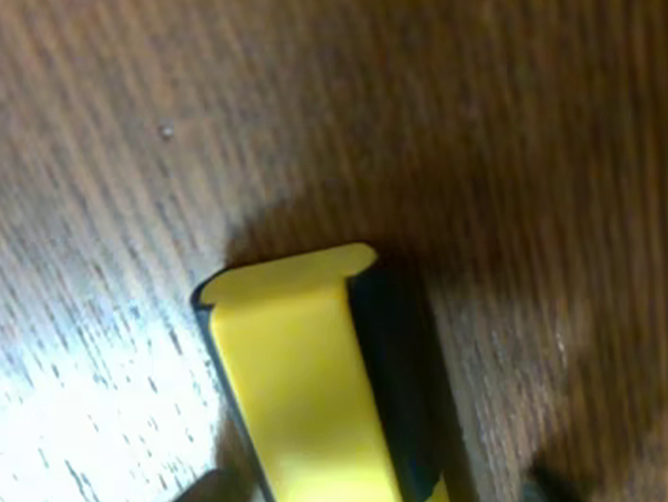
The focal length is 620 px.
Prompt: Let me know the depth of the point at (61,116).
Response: About 0.077 meters.

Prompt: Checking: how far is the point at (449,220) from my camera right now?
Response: Roughly 0.077 meters from the viewpoint.

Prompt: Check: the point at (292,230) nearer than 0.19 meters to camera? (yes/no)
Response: yes

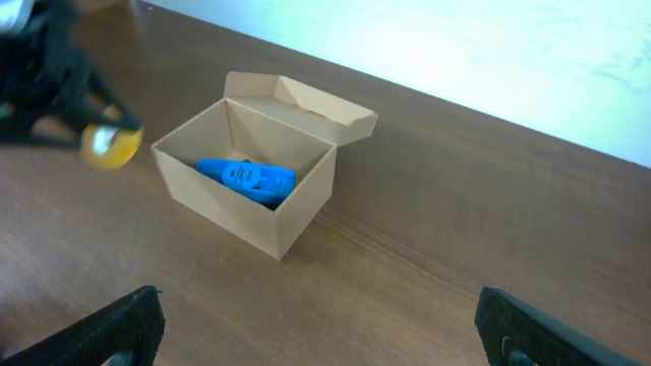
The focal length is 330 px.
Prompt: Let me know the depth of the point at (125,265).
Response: About 0.407 meters.

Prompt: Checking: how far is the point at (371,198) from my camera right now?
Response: Roughly 0.503 meters from the viewpoint.

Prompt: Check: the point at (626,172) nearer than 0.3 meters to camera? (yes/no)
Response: no

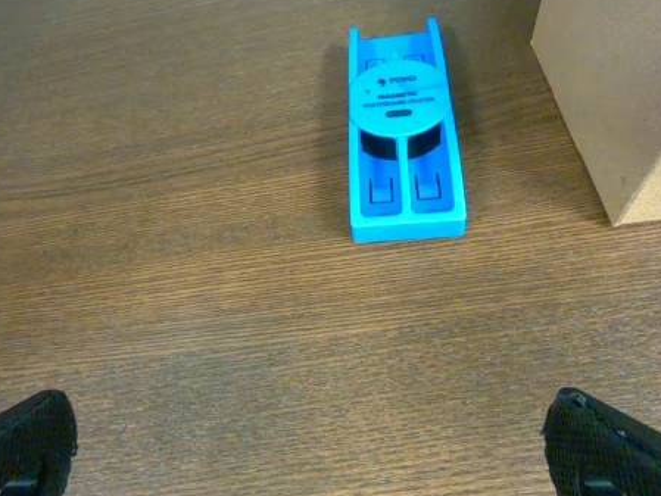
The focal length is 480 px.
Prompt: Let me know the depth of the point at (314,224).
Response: About 0.244 meters.

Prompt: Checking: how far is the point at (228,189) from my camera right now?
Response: Roughly 0.263 meters from the viewpoint.

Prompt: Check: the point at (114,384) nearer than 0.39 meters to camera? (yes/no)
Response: yes

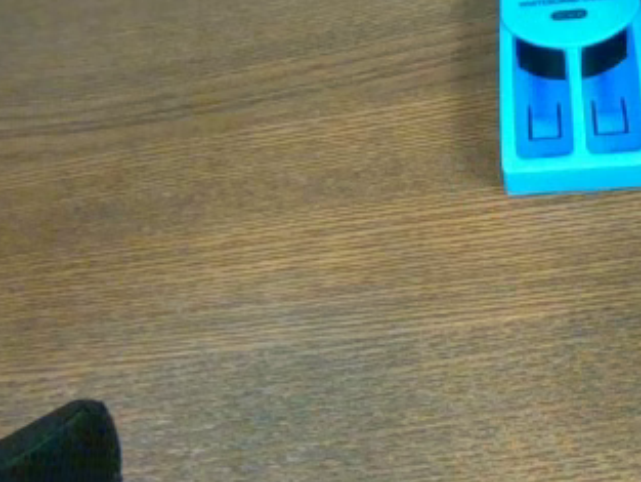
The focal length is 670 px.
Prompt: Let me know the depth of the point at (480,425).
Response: About 0.195 meters.

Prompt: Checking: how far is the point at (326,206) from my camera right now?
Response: Roughly 0.249 meters from the viewpoint.

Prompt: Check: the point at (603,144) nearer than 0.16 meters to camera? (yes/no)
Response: no

